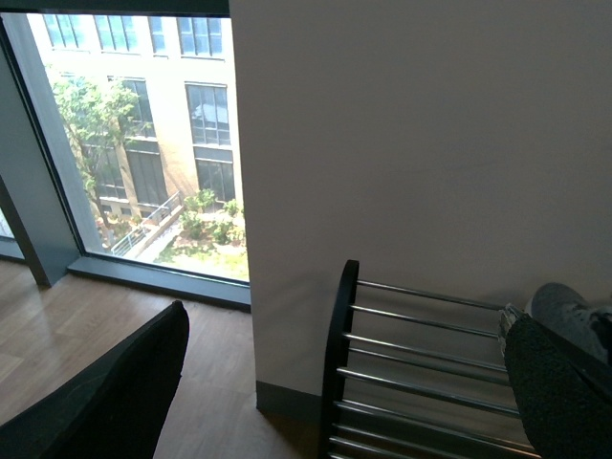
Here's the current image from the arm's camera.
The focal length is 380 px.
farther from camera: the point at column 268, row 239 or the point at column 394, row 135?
the point at column 268, row 239
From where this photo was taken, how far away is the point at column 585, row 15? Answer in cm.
39.1 centimeters
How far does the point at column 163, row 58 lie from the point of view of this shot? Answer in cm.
93.1 centimeters
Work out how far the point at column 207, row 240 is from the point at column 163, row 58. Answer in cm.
54.7 centimeters
